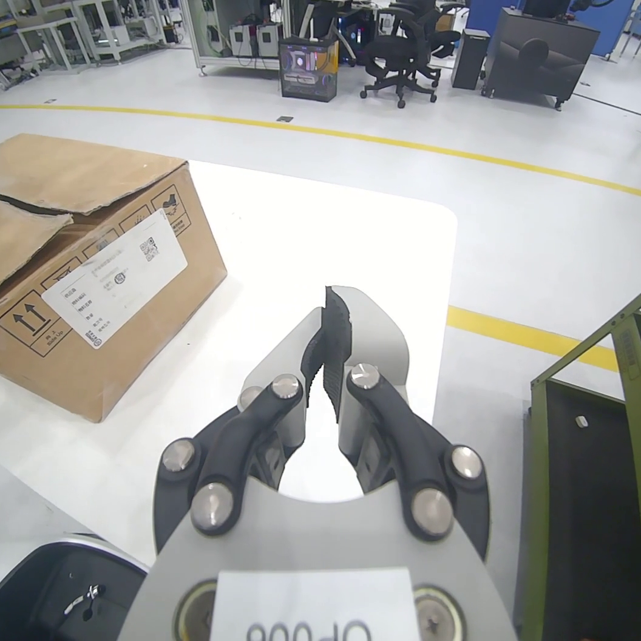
### If paper is unrolled rightward across the image from beyond both, which of the green-framed dark cart at column 610, row 564 or the white label at column 104, row 292 vanishes under it first?
the white label

### If the aim is to nudge the white label at column 104, row 292 so it ends up further from the green-framed dark cart at column 610, row 564, should the gripper contact the white label at column 104, row 292 on its left or right side from the camera's perspective?
right

### Suppose the robot wants the box at column 76, row 219 to leave its view as fast as possible. Should it rotate the camera left or right?
right

### Suppose we store range-from-camera for the white label at column 104, row 292 and the green-framed dark cart at column 610, row 564. Which gets the minimum of the two ranges, the green-framed dark cart at column 610, row 564 or the white label at column 104, row 292?
the white label

